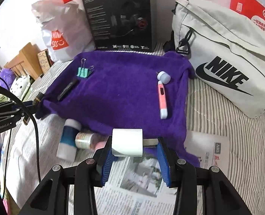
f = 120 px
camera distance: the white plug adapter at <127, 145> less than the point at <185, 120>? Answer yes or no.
Yes
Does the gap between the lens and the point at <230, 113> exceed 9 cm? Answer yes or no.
Yes
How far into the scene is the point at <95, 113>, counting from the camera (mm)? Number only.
231
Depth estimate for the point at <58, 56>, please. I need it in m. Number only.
0.360
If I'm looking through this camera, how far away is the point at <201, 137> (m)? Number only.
0.174
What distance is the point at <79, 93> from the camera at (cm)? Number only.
27.2
